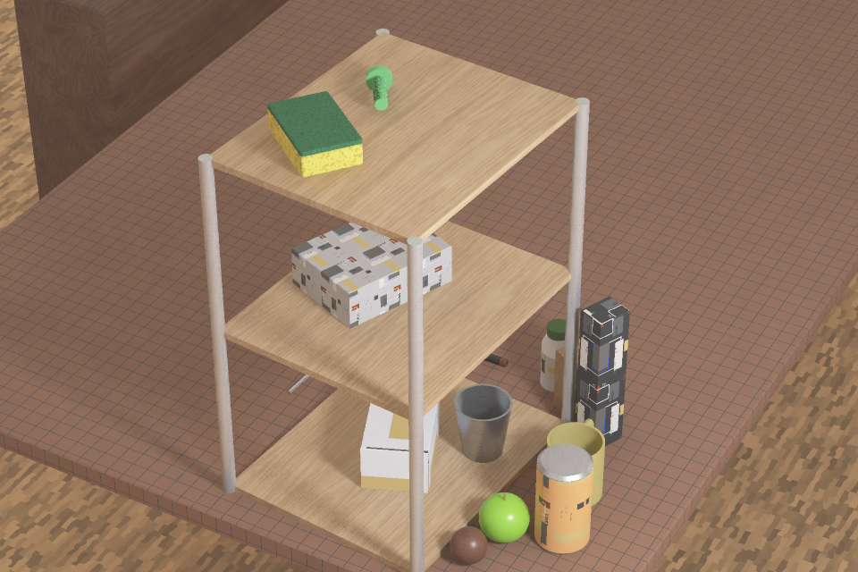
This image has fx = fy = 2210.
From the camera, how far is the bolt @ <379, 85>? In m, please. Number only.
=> 2.50
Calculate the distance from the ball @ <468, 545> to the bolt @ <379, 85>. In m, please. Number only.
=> 0.54
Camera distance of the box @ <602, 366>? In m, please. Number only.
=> 2.68
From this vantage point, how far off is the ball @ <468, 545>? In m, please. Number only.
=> 2.57
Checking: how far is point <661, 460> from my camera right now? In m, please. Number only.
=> 2.75
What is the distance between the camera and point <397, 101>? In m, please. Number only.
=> 2.51
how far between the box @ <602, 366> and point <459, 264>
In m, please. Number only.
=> 0.22
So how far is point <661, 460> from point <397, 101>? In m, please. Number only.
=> 0.59
